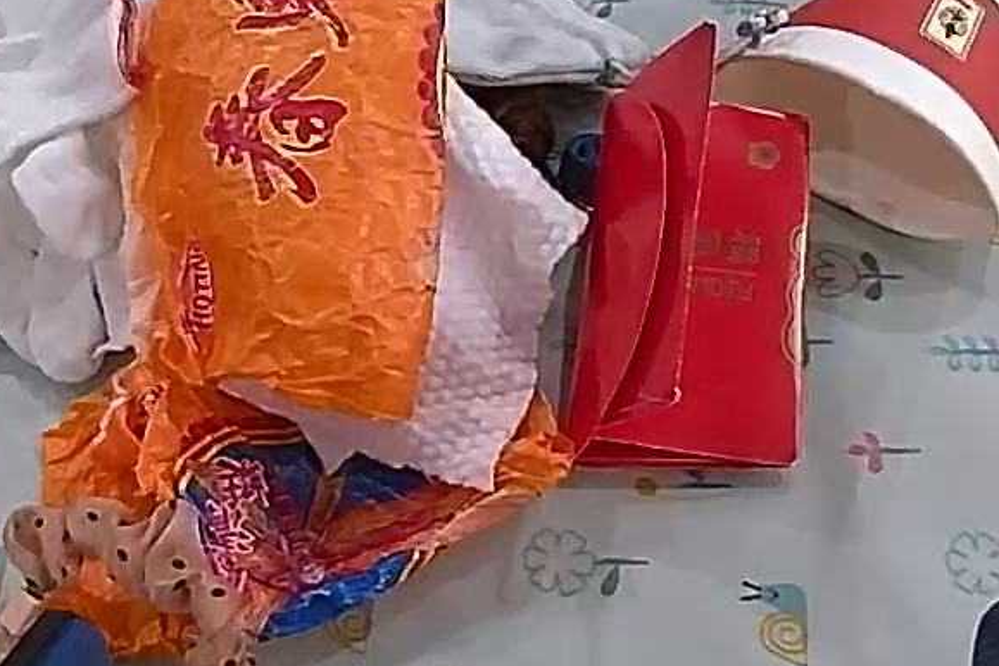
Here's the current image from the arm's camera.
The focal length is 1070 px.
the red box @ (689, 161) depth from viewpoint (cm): 22
